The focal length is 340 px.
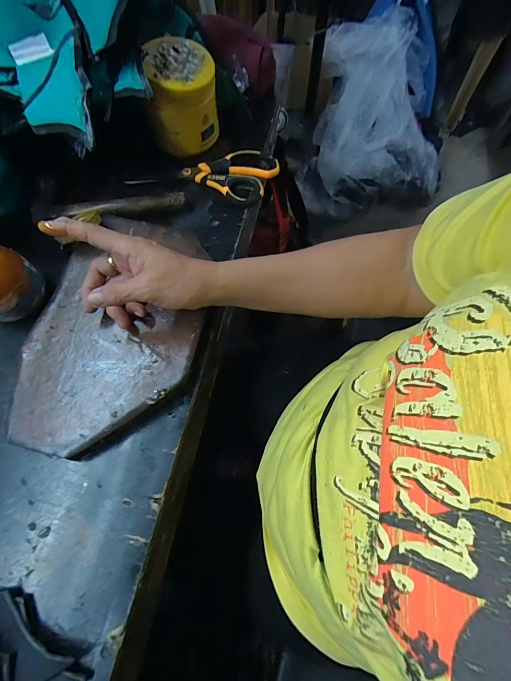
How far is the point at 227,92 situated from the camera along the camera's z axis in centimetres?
49.2

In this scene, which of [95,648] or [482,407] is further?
[95,648]

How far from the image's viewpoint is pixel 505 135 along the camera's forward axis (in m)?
1.35

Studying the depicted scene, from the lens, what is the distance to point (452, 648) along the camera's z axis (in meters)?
0.15

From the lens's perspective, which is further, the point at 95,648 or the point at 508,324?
the point at 95,648

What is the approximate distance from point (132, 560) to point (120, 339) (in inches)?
7.96

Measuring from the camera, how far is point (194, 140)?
455 millimetres

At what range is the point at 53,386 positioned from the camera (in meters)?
0.33

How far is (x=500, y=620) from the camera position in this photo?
14.7 cm

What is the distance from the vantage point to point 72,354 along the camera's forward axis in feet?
1.14

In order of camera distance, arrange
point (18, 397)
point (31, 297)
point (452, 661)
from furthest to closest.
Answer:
1. point (31, 297)
2. point (18, 397)
3. point (452, 661)

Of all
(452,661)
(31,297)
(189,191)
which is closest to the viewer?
(452,661)

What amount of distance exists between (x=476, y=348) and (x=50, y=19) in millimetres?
528

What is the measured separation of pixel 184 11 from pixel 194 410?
540 mm

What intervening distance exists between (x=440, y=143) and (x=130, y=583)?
1.64m

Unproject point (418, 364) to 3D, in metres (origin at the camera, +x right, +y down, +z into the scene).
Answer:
(0.102, 0.015, 0.213)

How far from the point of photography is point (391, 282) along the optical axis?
328mm

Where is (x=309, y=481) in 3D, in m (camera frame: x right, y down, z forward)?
(0.048, 0.125, 0.302)

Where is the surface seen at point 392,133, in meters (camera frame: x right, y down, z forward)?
(0.505, -0.765, 1.260)

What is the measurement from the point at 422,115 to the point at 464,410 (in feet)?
5.42

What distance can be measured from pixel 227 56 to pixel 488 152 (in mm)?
1413

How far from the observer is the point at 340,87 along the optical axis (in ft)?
4.39

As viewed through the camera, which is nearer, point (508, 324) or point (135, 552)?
point (508, 324)
